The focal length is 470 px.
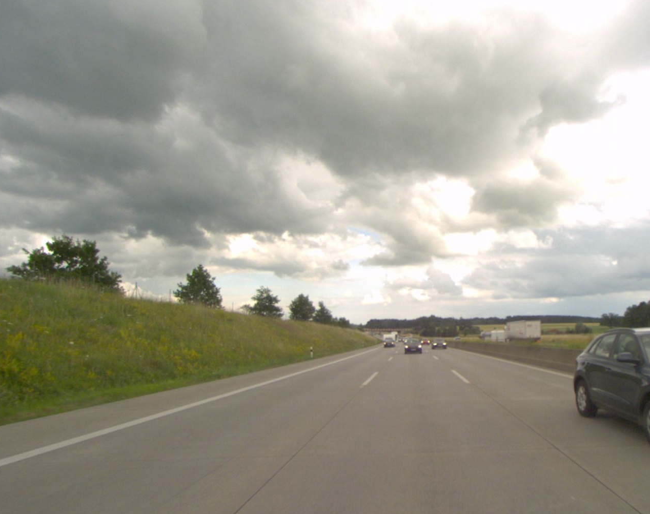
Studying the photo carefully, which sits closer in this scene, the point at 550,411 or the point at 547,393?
the point at 550,411

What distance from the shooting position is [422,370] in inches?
861

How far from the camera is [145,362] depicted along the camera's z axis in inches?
943

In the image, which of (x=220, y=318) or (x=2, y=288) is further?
(x=220, y=318)

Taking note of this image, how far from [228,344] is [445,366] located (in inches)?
737

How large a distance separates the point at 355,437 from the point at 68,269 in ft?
133

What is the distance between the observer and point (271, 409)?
11.4 metres

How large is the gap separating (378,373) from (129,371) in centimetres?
1101

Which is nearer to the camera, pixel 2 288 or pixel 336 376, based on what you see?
pixel 336 376

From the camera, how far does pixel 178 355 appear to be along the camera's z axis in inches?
1066

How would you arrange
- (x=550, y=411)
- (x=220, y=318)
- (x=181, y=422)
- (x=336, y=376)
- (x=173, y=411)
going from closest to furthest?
(x=550, y=411), (x=181, y=422), (x=173, y=411), (x=336, y=376), (x=220, y=318)

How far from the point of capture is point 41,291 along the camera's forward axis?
2722 cm

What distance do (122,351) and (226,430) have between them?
16.9 m

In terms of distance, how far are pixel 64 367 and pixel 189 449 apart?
44.6ft

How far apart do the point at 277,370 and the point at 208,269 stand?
39398 millimetres

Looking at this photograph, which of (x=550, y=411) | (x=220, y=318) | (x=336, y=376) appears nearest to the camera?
(x=550, y=411)

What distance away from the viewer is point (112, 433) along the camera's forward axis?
9.51m

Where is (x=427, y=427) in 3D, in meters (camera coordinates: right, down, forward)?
(1.87, 3.07, 7.93)

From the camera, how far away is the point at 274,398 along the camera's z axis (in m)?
13.7

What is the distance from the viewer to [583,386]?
7674mm

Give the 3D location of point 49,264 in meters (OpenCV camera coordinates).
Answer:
(-20.00, 1.05, 40.37)

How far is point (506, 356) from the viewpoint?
2939cm

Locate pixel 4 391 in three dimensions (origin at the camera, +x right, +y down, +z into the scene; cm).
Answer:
(-933, 415, 1558)
